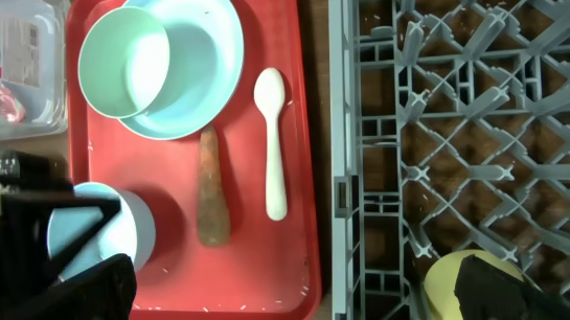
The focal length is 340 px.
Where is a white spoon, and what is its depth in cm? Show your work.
Pixel: (273, 143)
Opposite edges: (268, 68), (271, 219)
Size in the image = √((271 − 268)² + (219 − 68)²) = 151 px
Real size ≈ 15.6 cm
Depth = focal length × real size / size in the image = 340 × 15.6 / 151 = 35.1 cm
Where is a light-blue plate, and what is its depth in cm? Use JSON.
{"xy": [205, 54], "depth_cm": 38.2}
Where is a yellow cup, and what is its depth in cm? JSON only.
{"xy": [445, 287], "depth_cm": 25.3}
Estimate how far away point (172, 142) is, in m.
0.389
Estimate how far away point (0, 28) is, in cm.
36.7
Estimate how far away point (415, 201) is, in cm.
31.5
